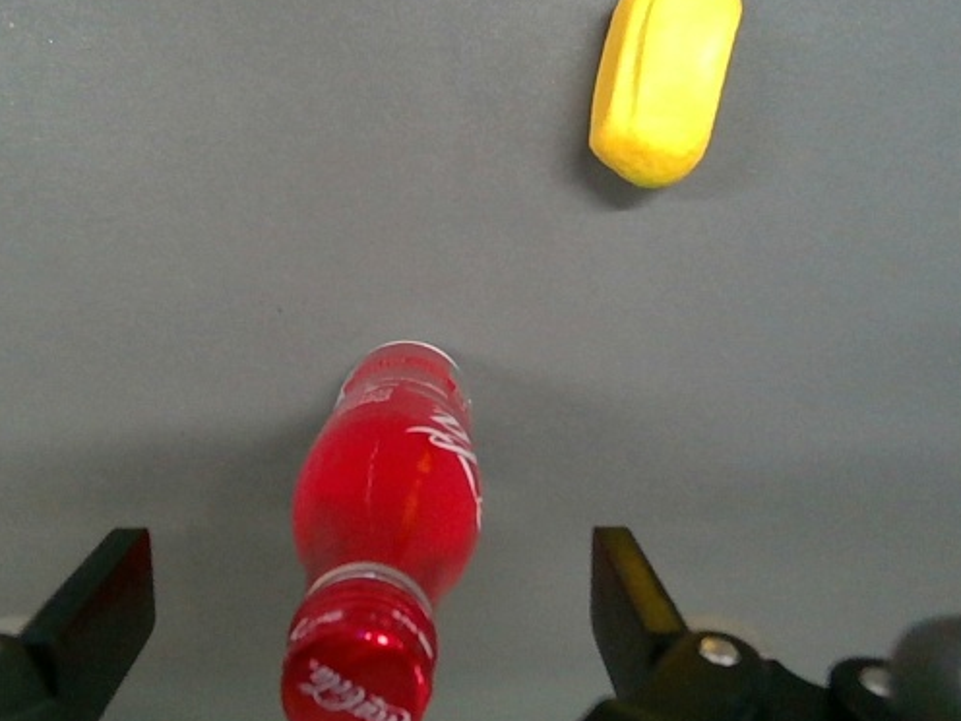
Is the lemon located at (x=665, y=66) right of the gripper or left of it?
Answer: Right
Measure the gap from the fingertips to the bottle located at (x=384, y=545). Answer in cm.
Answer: 0.5 cm
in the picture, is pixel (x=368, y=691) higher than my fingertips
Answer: No
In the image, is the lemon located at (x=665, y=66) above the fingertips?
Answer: Yes
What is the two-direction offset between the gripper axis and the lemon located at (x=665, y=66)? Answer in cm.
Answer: Right 9.4 cm; up 11.3 cm
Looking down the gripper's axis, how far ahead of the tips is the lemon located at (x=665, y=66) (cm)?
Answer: 10.9 cm
